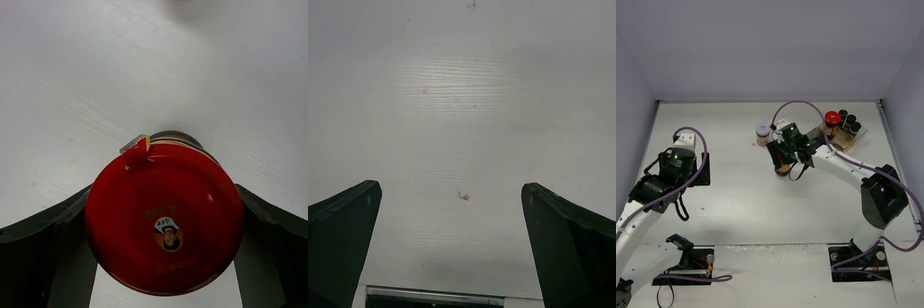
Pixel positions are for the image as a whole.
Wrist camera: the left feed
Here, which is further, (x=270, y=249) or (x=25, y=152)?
(x=25, y=152)

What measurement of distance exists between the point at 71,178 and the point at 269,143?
0.191 m

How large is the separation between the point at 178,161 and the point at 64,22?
198 millimetres

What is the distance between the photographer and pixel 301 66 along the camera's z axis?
8.59 inches

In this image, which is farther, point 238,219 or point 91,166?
point 91,166

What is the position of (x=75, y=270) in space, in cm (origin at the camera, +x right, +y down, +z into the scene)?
(-3.1, 4.6, 10.1)

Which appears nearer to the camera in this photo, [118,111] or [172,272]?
[172,272]

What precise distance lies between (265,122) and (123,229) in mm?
182

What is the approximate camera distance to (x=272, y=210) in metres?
0.094

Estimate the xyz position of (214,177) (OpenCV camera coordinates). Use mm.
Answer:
(23, 9, 95)

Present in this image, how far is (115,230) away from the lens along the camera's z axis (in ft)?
0.324

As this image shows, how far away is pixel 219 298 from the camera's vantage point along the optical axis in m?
0.259

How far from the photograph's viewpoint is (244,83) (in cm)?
22.4

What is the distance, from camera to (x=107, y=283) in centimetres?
26.4

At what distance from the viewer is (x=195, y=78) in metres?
0.226

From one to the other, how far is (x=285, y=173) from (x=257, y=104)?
0.235ft

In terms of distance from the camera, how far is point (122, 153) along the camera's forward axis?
0.097m

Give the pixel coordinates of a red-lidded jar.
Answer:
[164, 234]
